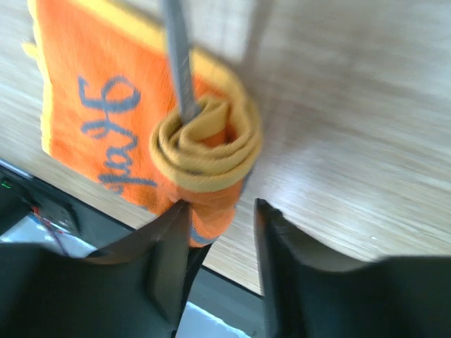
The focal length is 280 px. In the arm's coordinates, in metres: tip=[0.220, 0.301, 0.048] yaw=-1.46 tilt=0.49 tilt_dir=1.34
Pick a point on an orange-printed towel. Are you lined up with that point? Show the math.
Orange-printed towel: pixel (111, 126)
Where the gripper would land: (221, 202)
Offset right in the picture ~ -0.094 m
Offset up in the picture ~ 0.011 m
Picture right, in the arm's axes = (cos(yaw), sin(yaw)) = (cos(-1.46), sin(-1.46)) = (0.111, -0.994)
Picture up, in the arm's axes = (-sin(yaw), cos(yaw)) = (0.994, 0.111)
Move = offset right * picture right + offset up * picture up = -0.094 * (0.111, -0.994) + 0.011 * (0.994, 0.111) = (0.000, 0.095) m
Target = tip + move = (0.220, 0.301) + (0.000, 0.095) = (0.220, 0.396) m
Length of the move = sqrt(0.000**2 + 0.095**2) = 0.095 m
Lined up (within 0.02 m)? 0.095 >= 0.02, so no
